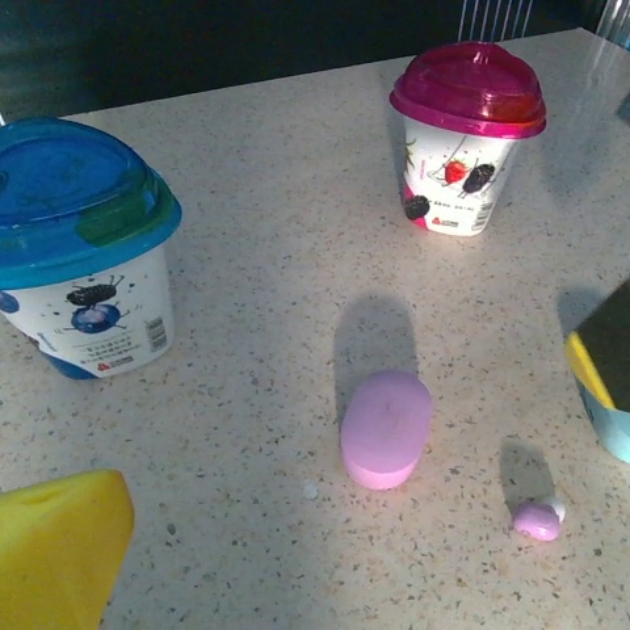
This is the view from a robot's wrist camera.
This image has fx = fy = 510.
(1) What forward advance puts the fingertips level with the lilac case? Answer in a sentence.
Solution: Moving straight along its axis, the tool tip reaches the level of the lilac case after 125 millimetres.
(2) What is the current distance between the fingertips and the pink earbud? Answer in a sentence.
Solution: The pink earbud sits 166 millimetres from the gripper's fingertips.
